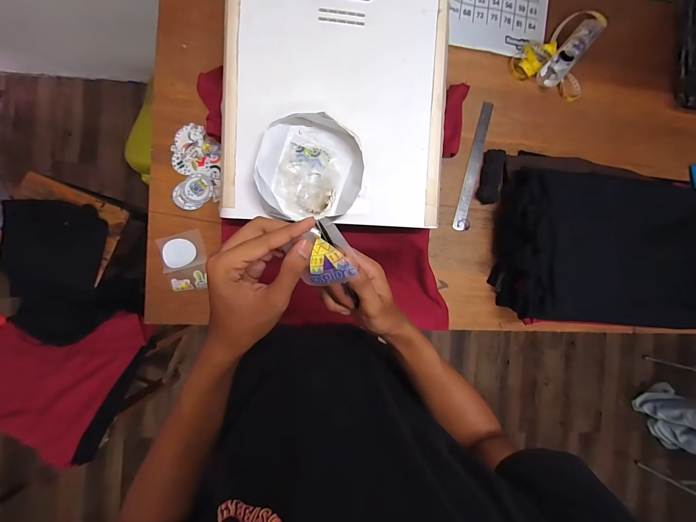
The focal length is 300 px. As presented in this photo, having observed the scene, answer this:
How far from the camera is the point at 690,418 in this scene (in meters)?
1.46

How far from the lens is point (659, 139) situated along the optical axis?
78.4cm

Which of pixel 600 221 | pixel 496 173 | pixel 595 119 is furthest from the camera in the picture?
pixel 600 221

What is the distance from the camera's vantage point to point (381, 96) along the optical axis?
1.806ft

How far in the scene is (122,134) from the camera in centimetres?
142.9

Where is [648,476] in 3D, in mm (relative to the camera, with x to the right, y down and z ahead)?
(1717, 1234, 1710)

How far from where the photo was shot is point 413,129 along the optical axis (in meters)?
0.55

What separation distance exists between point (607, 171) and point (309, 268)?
974 millimetres

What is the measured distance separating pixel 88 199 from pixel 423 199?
3.159ft

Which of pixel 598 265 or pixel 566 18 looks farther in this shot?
pixel 598 265

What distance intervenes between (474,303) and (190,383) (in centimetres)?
66.1

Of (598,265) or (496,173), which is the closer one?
(496,173)

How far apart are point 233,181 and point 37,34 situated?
2056mm

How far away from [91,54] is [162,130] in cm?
182.9

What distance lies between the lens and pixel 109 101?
53.92 inches

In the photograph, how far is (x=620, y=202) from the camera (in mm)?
875

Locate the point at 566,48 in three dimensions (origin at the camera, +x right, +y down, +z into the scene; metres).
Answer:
(0.524, -0.509, 0.717)

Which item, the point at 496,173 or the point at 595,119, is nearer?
the point at 496,173

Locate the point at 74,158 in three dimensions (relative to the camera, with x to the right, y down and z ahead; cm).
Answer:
(-126.4, -47.3, 138.0)

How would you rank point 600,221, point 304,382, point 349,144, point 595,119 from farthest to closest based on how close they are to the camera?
point 600,221 → point 595,119 → point 349,144 → point 304,382

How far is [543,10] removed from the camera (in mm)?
751

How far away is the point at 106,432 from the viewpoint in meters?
0.91

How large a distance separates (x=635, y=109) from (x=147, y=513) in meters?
1.25
